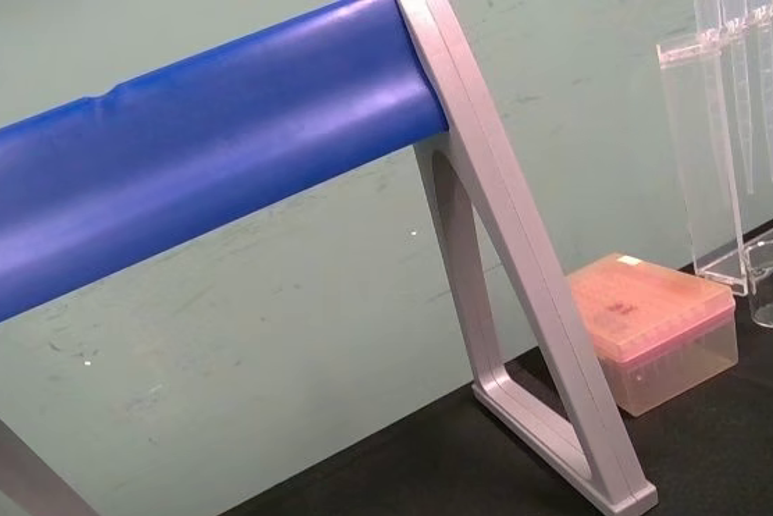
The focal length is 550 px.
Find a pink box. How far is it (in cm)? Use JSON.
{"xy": [649, 327], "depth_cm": 29.6}
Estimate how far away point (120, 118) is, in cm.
21.3
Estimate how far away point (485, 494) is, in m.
0.323
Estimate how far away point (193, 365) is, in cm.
64.4
